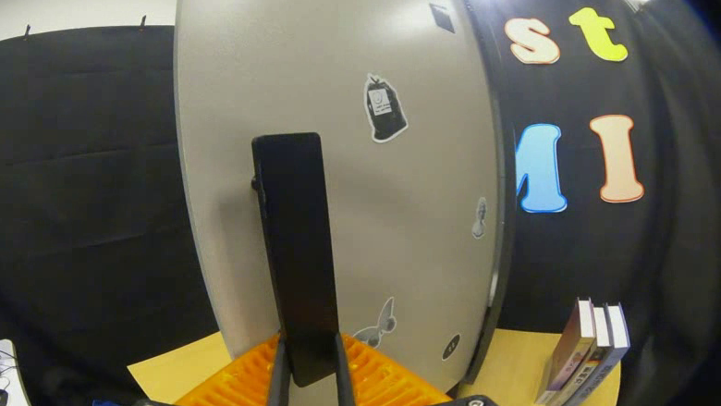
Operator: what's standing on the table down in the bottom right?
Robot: it's a small row of books standing upright.
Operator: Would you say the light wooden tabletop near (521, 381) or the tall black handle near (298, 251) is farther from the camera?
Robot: light wooden tabletop
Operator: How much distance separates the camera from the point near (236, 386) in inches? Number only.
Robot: 3.4
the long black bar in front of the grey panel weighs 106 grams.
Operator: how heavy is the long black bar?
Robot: 106 grams
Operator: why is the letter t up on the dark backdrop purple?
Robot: it's not purple, the t is yellow.
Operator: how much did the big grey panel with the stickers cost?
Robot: i can't tell its price from a photo.
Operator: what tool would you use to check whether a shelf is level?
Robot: a spirit level
